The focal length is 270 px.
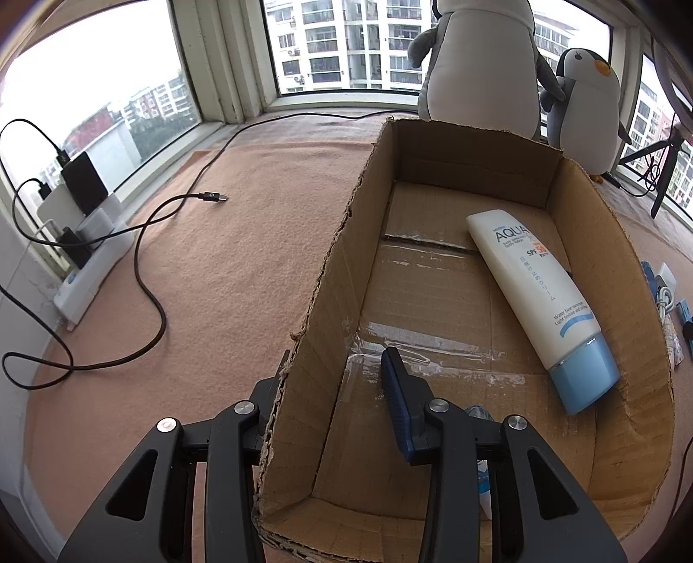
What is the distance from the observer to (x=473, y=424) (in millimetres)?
71

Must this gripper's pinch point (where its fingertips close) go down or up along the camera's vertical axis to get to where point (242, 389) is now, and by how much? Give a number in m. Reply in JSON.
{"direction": "down", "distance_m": 0.020}

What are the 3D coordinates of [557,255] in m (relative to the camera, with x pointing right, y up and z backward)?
(0.170, 0.026, -0.158)

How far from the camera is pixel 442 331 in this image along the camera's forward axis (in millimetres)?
138

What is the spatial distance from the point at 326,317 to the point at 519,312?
0.345ft

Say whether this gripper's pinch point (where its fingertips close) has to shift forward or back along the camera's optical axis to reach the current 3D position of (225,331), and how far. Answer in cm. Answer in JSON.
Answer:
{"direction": "forward", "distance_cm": 2.3}

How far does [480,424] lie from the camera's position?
0.07 m

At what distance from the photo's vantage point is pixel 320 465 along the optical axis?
0.331ft

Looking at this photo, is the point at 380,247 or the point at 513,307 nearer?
the point at 513,307

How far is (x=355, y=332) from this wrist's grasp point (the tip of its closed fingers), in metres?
0.02

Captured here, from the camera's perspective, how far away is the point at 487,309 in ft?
0.47

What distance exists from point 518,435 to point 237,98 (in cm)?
57.3

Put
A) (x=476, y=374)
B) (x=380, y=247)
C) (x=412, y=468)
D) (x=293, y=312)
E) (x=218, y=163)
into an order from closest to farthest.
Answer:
(x=412, y=468) < (x=476, y=374) < (x=293, y=312) < (x=380, y=247) < (x=218, y=163)

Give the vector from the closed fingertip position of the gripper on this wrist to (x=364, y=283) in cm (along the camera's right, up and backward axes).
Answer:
(1.3, 3.7, -2.1)

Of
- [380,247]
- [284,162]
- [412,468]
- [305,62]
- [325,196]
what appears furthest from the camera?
[305,62]

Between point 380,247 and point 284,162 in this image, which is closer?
point 380,247

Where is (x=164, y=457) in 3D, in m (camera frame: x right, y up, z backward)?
(-0.049, -0.047, -0.050)

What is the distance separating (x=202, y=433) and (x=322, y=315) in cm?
5.8

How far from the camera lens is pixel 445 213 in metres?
0.19

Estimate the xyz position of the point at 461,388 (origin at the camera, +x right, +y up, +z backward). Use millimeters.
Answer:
(59, -50, -116)

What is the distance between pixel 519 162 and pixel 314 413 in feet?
0.78

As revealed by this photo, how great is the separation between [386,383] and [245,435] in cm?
6.4

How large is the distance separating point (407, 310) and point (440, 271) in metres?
0.04

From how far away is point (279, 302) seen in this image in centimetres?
16.3

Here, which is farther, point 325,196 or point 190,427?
point 325,196

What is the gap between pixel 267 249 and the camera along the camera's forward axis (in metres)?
0.19

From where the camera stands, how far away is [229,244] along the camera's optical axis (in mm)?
200
